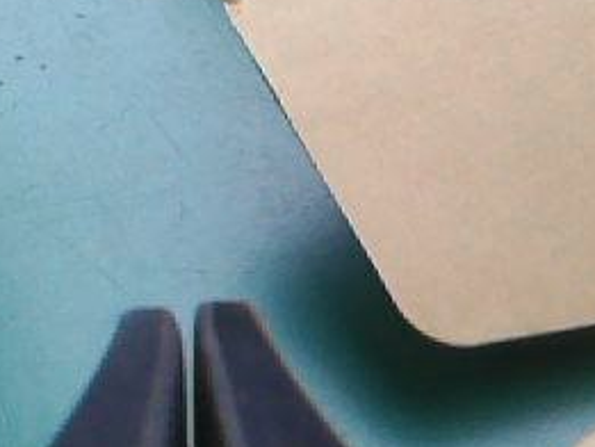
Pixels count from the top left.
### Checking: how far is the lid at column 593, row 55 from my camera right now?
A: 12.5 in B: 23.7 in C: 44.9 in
A

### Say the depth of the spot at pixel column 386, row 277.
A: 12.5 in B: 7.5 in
A

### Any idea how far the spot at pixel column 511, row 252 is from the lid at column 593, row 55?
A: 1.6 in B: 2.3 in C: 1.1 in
B

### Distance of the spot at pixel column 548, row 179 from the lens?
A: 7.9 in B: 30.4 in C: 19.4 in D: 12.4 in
D

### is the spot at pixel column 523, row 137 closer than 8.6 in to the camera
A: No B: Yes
A

